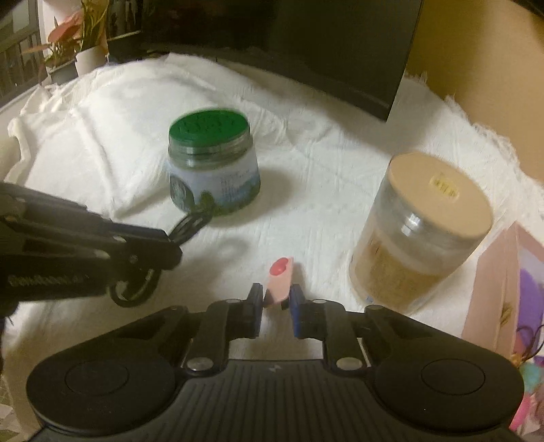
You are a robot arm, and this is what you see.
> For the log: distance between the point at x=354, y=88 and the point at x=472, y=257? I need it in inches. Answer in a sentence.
Taking depth into account, the point at x=354, y=88 and the point at x=472, y=257 are 8.4 in apart.
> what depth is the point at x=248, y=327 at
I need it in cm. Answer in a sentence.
The camera is separated from the point at x=248, y=327 by 9.0 cm.
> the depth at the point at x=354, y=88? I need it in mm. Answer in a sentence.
The range from the camera to the point at x=354, y=88 is 206 mm.
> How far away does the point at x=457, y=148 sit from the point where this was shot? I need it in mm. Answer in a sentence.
The z-distance from the camera to the point at x=457, y=148 is 217 mm.
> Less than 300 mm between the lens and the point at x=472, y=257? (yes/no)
Yes.
